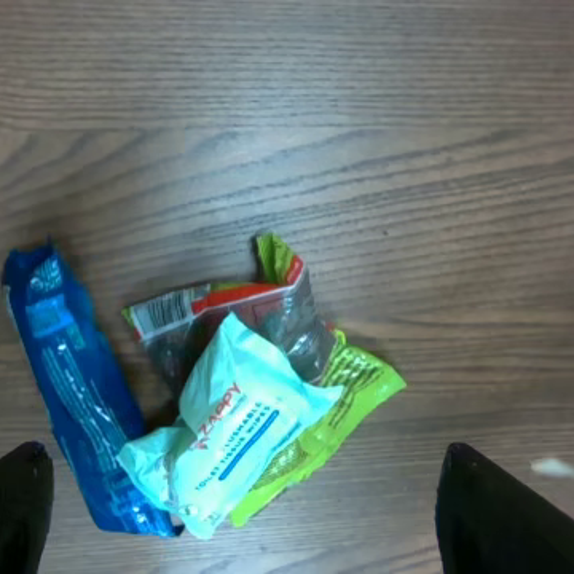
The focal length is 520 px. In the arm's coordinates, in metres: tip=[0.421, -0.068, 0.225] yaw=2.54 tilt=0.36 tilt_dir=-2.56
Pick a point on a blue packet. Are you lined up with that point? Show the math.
Blue packet: at (96, 416)
Going straight down, the gripper lands at: (185, 303)
Offset right in the image ≈ -0.050 m
Offset up in the image ≈ -0.063 m
Image right, in the arm's axes = (cos(yaw), sin(yaw)) = (cos(2.54), sin(2.54)) = (-0.824, 0.566)
Image up, in the arm's axes = (-sin(yaw), cos(yaw)) = (-0.566, -0.824)
Move = offset right × image right + offset up × image up = -0.050 × (-0.824, 0.566) + (-0.063) × (-0.566, -0.824) = (0.077, 0.024) m
Goal = tip + move = (0.421, -0.068) + (0.077, 0.024) = (0.498, -0.044) m
Length of the move = √(0.077² + 0.024²) = 0.081 m
Lined up (within 0.02 m)? 0.081 ≥ 0.02, so no
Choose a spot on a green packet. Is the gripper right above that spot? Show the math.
Green packet: at (174, 321)
Going straight down, the gripper lands at: (185, 303)
Offset right in the image ≈ -0.005 m
Offset up in the image ≈ -0.011 m
Image right, in the arm's axes = (cos(yaw), sin(yaw)) = (cos(2.54), sin(2.54)) = (-0.824, 0.566)
Image up, in the arm's axes = (-sin(yaw), cos(yaw)) = (-0.566, -0.824)
Move = offset right × image right + offset up × image up = -0.005 × (-0.824, 0.566) + (-0.011) × (-0.566, -0.824) = (0.010, 0.006) m
Goal = tip + move = (0.421, -0.068) + (0.010, 0.006) = (0.431, -0.062) m
Length of the move = √(0.010² + 0.006²) = 0.012 m
Lined up (within 0.02 m)? 0.012 < 0.02, so yes
